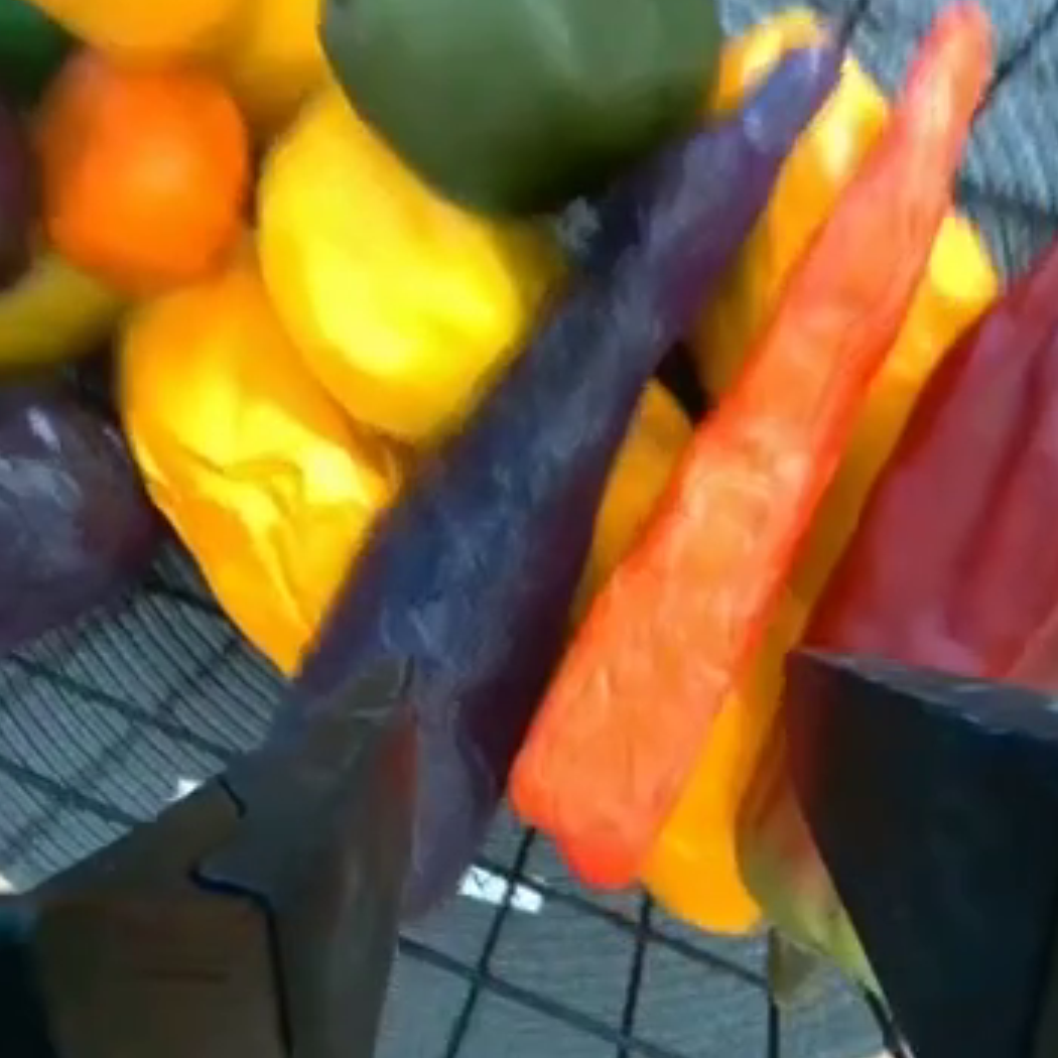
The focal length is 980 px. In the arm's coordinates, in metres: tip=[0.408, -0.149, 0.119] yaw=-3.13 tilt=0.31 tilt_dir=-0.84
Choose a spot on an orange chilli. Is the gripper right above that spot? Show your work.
Orange chilli: pixel (742, 551)
Spot straight below the gripper: (638, 609)
Error right in the picture ~ 0.016 m
Error up in the picture ~ 0.009 m
Picture right, in the arm's axes = (cos(yaw), sin(yaw)) = (cos(-3.13), sin(-3.13)) = (-1.000, -0.012)
Picture up, in the arm's axes = (-sin(yaw), cos(yaw)) = (0.012, -1.000)
Move = error right * picture right + error up * picture up = 0.016 * (-1.000, -0.012) + 0.009 * (0.012, -1.000) = (-0.016, -0.009) m
New position = tip + move = (0.408, -0.149) + (-0.016, -0.009) = (0.392, -0.158) m
Length of the move = sqrt((-0.016)**2 + (-0.009)**2) = 0.018 m
Lined up (within 0.02 m)? 0.018 < 0.02, so yes
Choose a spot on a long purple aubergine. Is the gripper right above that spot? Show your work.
Long purple aubergine: pixel (542, 430)
Spot straight below the gripper: (638, 609)
Error right in the picture ~ -0.015 m
Error up in the picture ~ 0.027 m
Picture right, in the arm's axes = (cos(yaw), sin(yaw)) = (cos(-3.13), sin(-3.13)) = (-1.000, -0.012)
Picture up, in the arm's axes = (-sin(yaw), cos(yaw)) = (0.012, -1.000)
Move = error right * picture right + error up * picture up = -0.015 * (-1.000, -0.012) + 0.027 * (0.012, -1.000) = (0.015, -0.027) m
New position = tip + move = (0.408, -0.149) + (0.015, -0.027) = (0.423, -0.176) m
Length of the move = sqrt(0.015**2 + (-0.027)**2) = 0.031 m
Lined up (within 0.02 m)? 0.031 >= 0.02, so no
